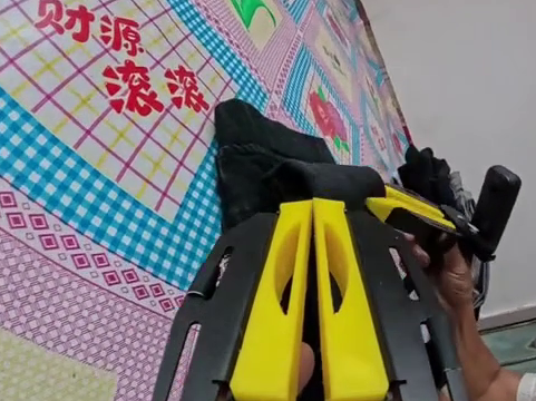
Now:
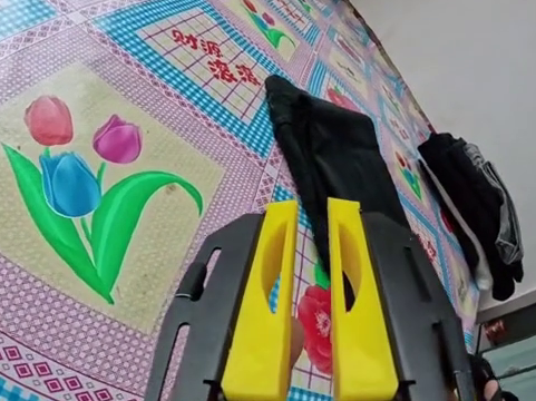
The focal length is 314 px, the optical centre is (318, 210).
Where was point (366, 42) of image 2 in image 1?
[353, 18]
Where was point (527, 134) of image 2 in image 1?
[507, 160]
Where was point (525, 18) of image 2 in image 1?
[535, 37]
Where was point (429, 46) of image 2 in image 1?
[423, 39]
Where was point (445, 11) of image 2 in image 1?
[450, 5]
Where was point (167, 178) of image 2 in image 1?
out of view
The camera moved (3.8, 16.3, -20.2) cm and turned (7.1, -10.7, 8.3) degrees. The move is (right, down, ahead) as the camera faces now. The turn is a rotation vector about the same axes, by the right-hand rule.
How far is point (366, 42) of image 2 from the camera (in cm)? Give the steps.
In image 1: (353, 18)
Lens distortion: too large to triangulate
Depth: about 162.8 cm
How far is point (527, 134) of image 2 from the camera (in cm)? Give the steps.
In image 1: (507, 160)
Lens distortion: too large to triangulate
Depth: about 140.3 cm
